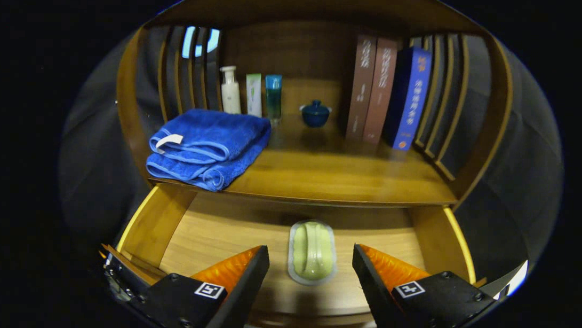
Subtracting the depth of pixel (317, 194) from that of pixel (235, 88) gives sixteen centimetres.
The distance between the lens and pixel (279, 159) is twenty-nine centimetres.
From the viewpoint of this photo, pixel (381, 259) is nine centimetres away.
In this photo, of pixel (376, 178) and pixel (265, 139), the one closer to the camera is pixel (376, 178).
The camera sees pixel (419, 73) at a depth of twenty-two centimetres.
